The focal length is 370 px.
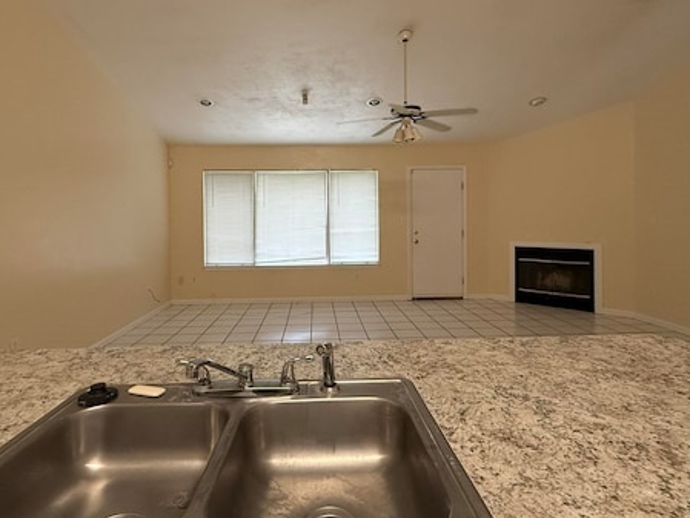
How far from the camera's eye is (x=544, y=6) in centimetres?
282

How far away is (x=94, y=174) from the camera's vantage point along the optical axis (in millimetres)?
3353

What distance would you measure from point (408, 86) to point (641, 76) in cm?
251

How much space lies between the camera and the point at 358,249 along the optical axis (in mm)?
5921

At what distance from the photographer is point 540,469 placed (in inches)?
25.6

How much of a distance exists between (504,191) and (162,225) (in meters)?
5.17

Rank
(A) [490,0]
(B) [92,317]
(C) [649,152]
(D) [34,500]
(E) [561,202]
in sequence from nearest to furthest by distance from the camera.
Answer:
(D) [34,500], (A) [490,0], (B) [92,317], (C) [649,152], (E) [561,202]

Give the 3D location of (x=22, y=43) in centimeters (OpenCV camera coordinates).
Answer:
(-230, -154, 239)

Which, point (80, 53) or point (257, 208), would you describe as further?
point (257, 208)

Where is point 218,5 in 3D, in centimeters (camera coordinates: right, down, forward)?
(-98, -197, 263)

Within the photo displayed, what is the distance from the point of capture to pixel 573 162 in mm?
4957

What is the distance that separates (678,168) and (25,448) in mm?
5410

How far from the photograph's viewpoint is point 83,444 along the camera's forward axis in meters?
0.89

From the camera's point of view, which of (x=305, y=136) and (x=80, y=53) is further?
(x=305, y=136)

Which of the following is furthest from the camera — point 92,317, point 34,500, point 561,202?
point 561,202

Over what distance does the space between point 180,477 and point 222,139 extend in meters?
5.12

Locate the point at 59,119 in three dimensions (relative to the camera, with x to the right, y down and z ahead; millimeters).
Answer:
(-2333, -1151, 2810)

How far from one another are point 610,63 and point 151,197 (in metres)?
5.52

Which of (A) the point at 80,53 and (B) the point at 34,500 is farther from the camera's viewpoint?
(A) the point at 80,53

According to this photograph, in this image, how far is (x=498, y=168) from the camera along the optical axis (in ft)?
18.8

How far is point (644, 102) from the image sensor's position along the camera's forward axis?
4.28 meters

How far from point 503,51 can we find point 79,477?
4070 mm

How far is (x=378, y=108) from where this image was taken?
4346mm
